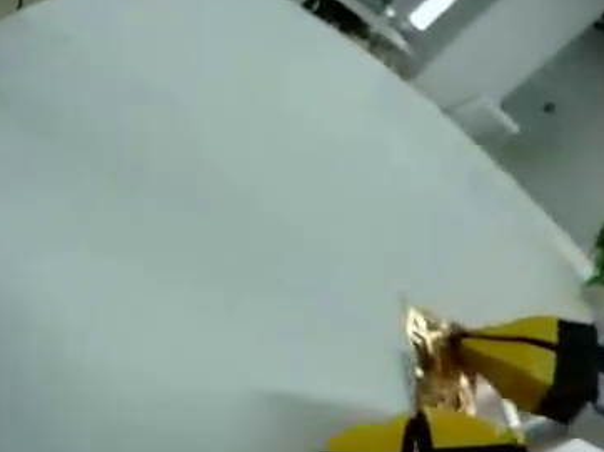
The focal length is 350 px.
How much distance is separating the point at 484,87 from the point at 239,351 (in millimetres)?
3071

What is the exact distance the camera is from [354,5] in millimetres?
2188

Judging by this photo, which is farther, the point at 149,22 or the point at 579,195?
the point at 579,195

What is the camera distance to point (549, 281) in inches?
22.72

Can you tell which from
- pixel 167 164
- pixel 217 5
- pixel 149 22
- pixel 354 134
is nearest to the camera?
pixel 167 164

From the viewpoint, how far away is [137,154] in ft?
0.66

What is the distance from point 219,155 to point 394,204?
192 millimetres

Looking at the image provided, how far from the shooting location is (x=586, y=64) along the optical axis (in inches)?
94.38

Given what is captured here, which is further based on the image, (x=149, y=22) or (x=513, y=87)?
(x=513, y=87)

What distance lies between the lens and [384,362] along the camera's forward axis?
202 mm

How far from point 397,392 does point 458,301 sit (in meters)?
0.15

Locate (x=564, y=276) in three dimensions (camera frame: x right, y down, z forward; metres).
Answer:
(0.663, 0.123, 0.718)

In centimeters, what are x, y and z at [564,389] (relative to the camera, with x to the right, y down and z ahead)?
(10.5, 6.9, 10.5)

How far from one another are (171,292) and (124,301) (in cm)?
2.5

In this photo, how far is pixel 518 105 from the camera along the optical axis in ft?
9.87

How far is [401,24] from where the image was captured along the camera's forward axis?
4165 mm

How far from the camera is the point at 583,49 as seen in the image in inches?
97.01
